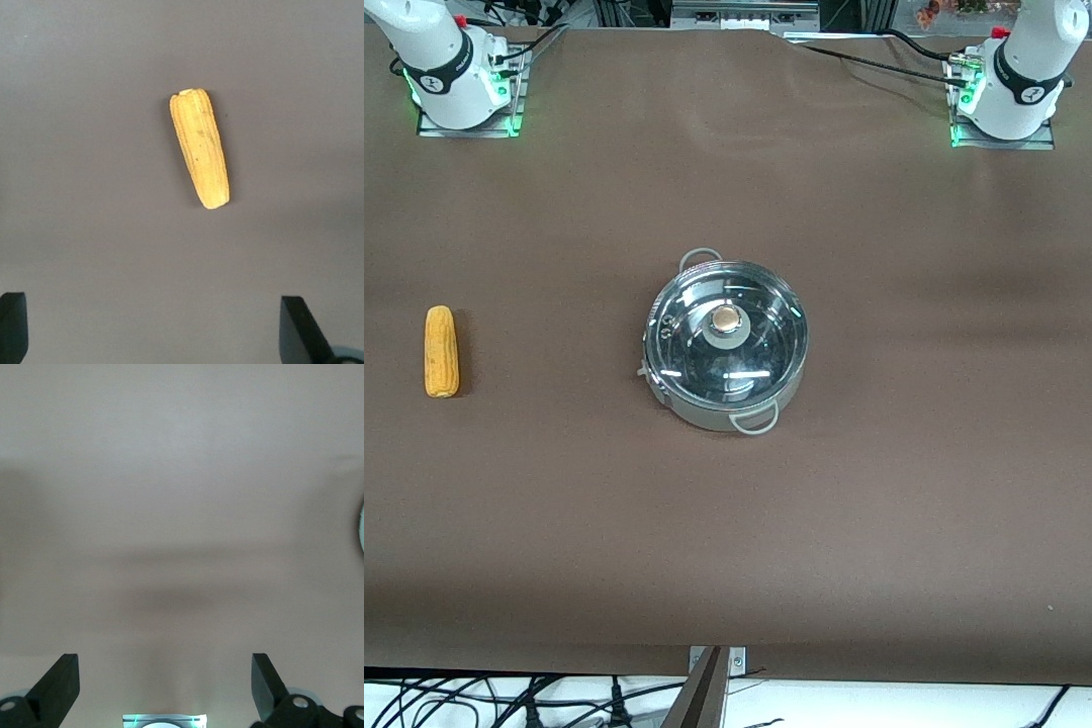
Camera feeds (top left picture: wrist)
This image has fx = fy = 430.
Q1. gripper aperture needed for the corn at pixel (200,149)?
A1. Just about 5.0 cm.

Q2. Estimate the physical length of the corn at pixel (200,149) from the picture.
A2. My estimate is 15.7 cm.

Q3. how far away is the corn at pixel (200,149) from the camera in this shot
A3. It's about 53.5 cm away.

